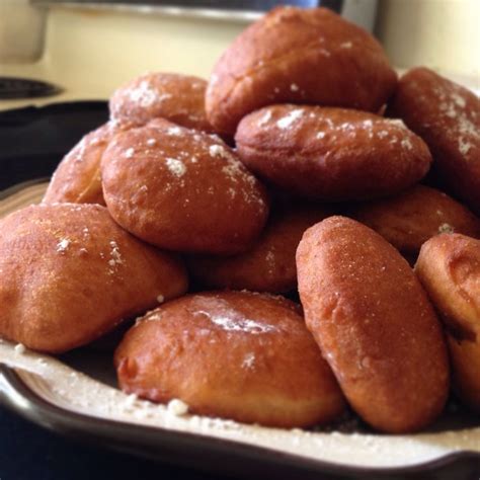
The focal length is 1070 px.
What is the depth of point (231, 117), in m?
0.461
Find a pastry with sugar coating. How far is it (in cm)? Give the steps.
Position in the image: (230, 361)
Endpoints: (123, 340), (335, 381)
Apparent size = √((335 - 123)² + (381 - 340)²) = 216 px
Actual size ≈ 7.3 cm
Depth = focal length × actual size / apparent size = 1070 × 7.3 / 216 = 36.2 cm
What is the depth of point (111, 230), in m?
0.412
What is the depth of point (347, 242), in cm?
37.6
